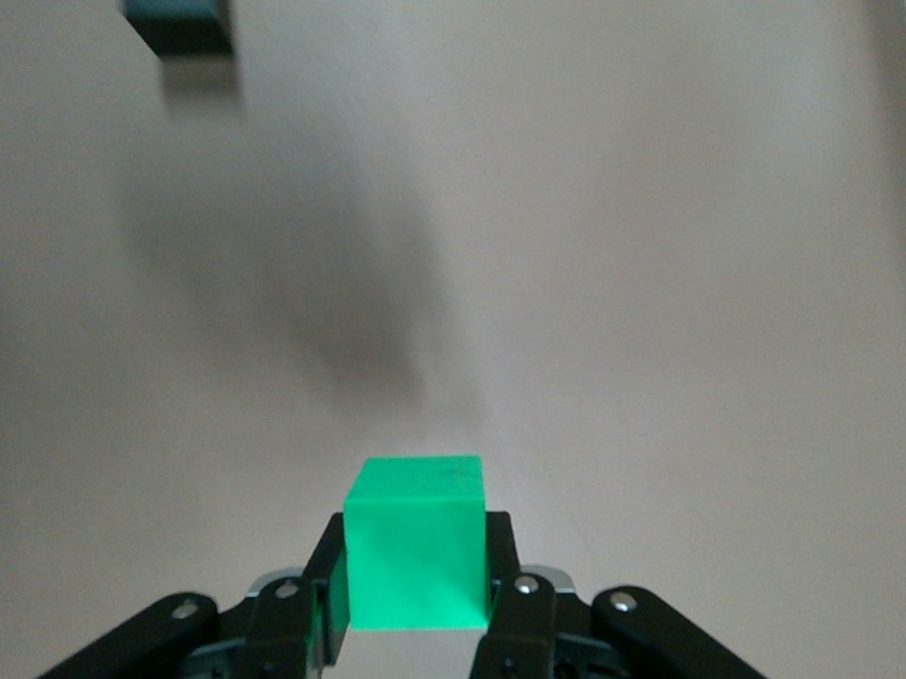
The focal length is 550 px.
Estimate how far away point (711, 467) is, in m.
0.273
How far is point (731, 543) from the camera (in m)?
0.275
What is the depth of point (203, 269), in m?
0.244
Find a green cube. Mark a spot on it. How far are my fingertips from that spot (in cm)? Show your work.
Where the fingertips would meet: pixel (420, 541), depth ≈ 16.4 cm
Green cube: pixel (414, 512), depth ≈ 13.6 cm
Ahead = object depth - fingertip depth = 13.6 - 16.4 = -2.8 cm
Right of the fingertips ≈ 0.0 cm
Down from the fingertips ≈ -1.7 cm
Total distance = √(ahead² + right² + down²) = √((-2.8)² + 0.0² + (-1.7)²) = 3.3 cm
